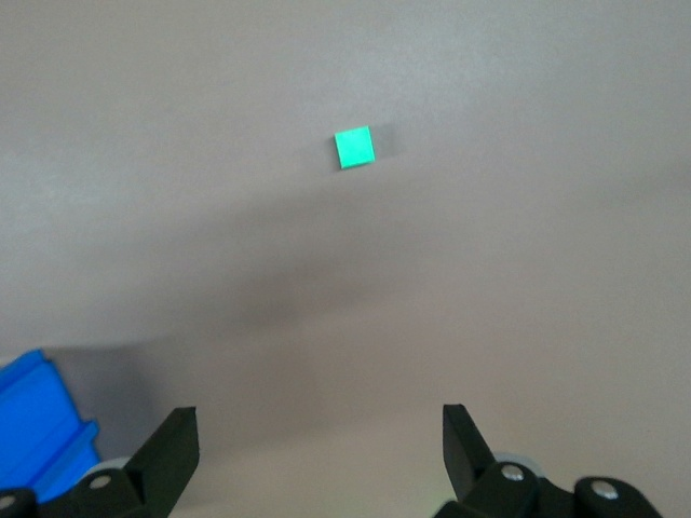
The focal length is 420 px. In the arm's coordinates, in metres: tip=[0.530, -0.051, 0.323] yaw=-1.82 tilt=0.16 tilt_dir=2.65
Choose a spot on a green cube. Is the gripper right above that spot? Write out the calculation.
Green cube: pixel (353, 142)
Where the gripper would land: (346, 235)
Error right in the picture: about 0.009 m
Error up in the picture: about 0.102 m
Picture right, in the arm's axes = (cos(yaw), sin(yaw)) = (cos(-1.82), sin(-1.82)) = (-0.247, -0.969)
Picture up, in the arm's axes = (-sin(yaw), cos(yaw)) = (0.969, -0.247)
Move = error right * picture right + error up * picture up = 0.009 * (-0.247, -0.969) + 0.102 * (0.969, -0.247) = (0.097, -0.034) m
Goal = tip + move = (0.530, -0.051) + (0.097, -0.034) = (0.627, -0.085) m
Distance to move = sqrt(0.097^2 + (-0.034)^2) = 0.103 m
Lined up (within 0.02 m)? 0.103 >= 0.02, so no
